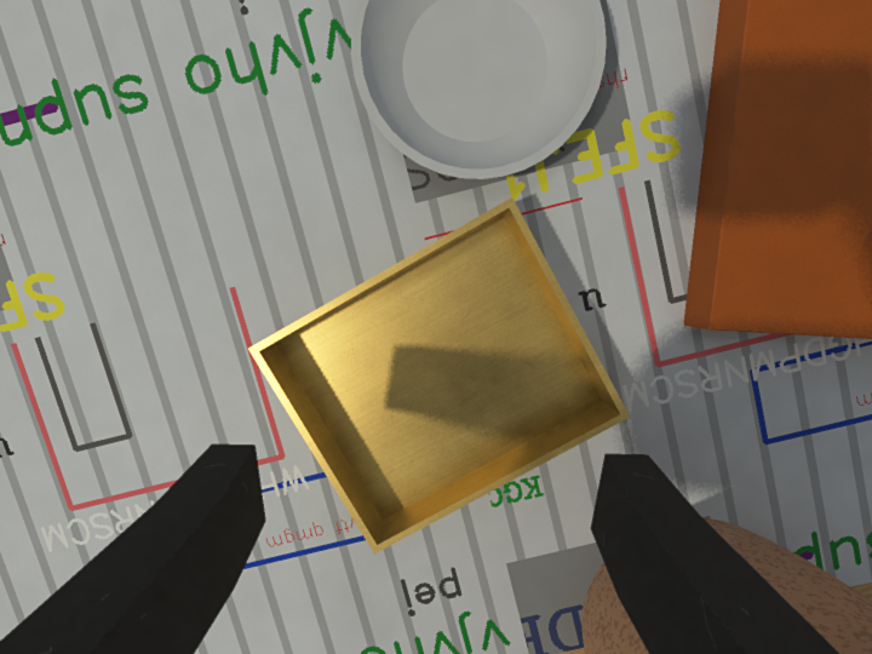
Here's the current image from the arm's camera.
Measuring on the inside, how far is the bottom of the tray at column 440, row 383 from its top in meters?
0.016
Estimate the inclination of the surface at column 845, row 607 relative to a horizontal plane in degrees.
88
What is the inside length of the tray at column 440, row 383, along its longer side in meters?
0.092
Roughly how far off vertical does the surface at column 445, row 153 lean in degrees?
43
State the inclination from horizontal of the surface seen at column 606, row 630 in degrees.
84
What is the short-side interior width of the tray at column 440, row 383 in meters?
0.076
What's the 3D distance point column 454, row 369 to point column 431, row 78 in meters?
0.099
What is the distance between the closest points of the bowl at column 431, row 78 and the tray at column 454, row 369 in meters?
0.007
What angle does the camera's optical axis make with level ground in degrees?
84
